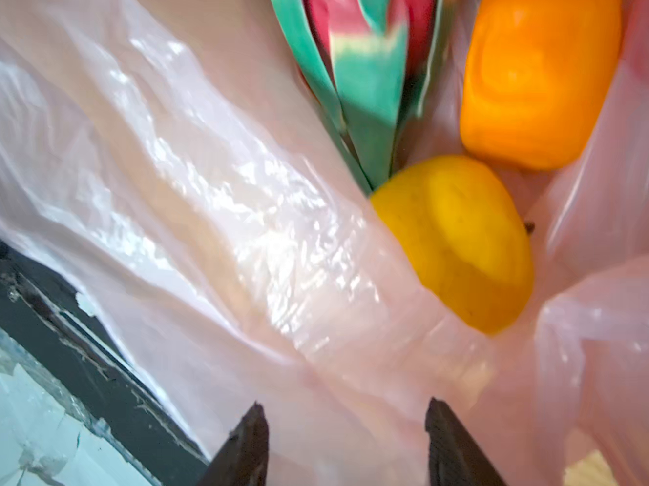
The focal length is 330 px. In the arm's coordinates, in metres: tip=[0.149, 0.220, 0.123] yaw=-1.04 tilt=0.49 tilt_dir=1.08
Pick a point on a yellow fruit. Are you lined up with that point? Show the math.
Yellow fruit: at (446, 208)
Going straight down, the gripper lands at: (393, 312)
Gap right in the picture ~ 0.028 m
Gap up in the picture ~ 0.058 m
Picture right, in the arm's axes = (cos(yaw), sin(yaw)) = (cos(-1.04), sin(-1.04)) = (0.506, -0.862)
Picture up, in the arm's axes = (-sin(yaw), cos(yaw)) = (0.862, 0.506)
Move = gap right * picture right + gap up * picture up = 0.028 * (0.506, -0.862) + 0.058 * (0.862, 0.506) = (0.064, 0.005) m
Goal = tip + move = (0.149, 0.220) + (0.064, 0.005) = (0.213, 0.225) m
Distance to move = sqrt(0.064**2 + 0.005**2) = 0.064 m
Lined up (within 0.02 m)? 0.064 >= 0.02, so no
